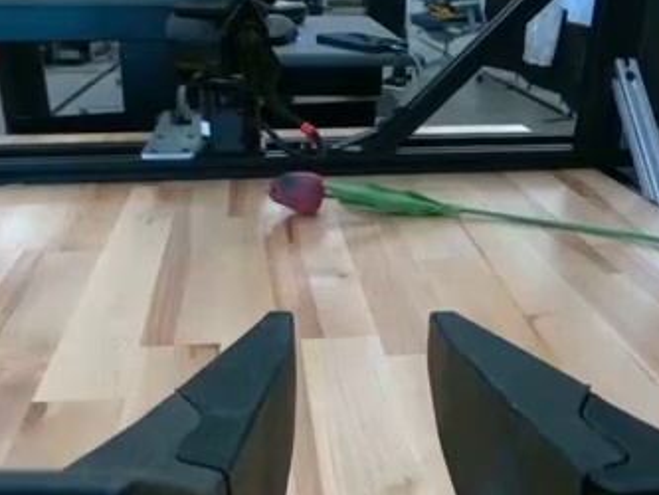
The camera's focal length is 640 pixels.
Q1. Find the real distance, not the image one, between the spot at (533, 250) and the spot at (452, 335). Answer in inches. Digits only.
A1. 15.4

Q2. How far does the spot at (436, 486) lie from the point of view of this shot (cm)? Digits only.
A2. 25.9

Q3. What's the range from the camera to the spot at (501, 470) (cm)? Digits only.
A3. 7.8

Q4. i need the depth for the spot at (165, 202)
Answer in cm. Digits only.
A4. 53.5

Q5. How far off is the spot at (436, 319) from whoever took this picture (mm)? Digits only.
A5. 107

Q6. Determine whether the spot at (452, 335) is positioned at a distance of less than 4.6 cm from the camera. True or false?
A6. false

